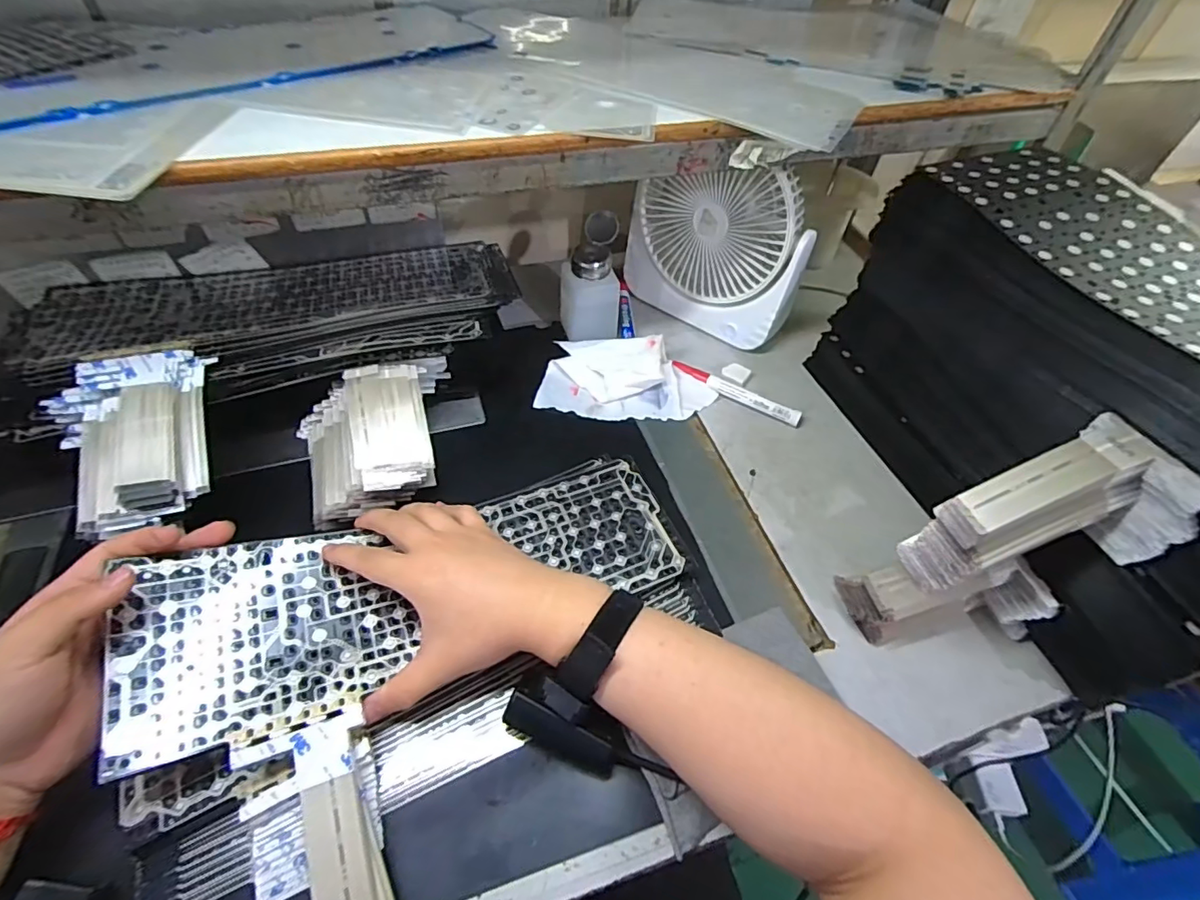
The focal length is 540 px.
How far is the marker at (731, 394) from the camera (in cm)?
54.9
